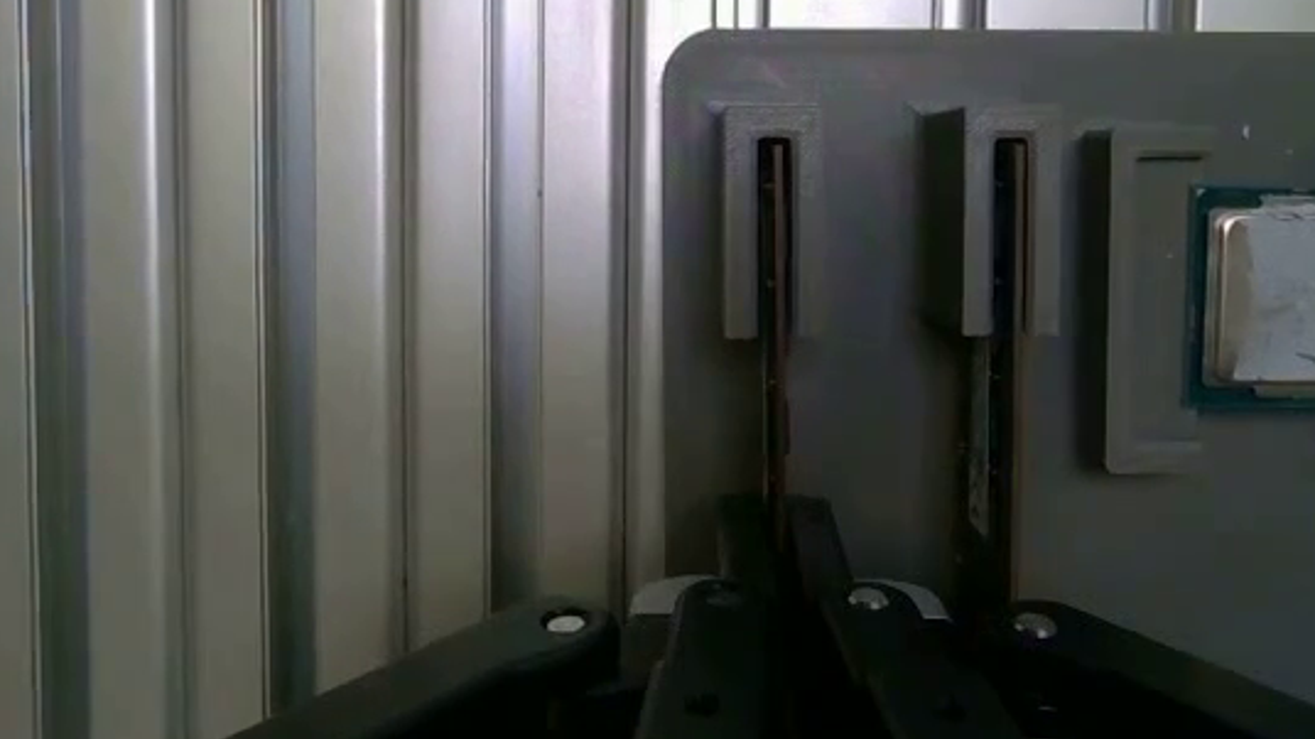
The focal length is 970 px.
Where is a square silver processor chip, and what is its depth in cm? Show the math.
Position in the image: (1301, 268)
Edge pixels: (1296, 392), (1302, 198)
Apparent span = √((1302 - 1296)² + (392 - 198)²) = 194 px
True span ≈ 3.2 cm
Distance from the camera = focal length × true span / apparent span = 970 × 3.2 / 194 = 16.0 cm
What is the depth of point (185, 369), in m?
0.168
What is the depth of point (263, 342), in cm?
16.8
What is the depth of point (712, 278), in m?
0.164
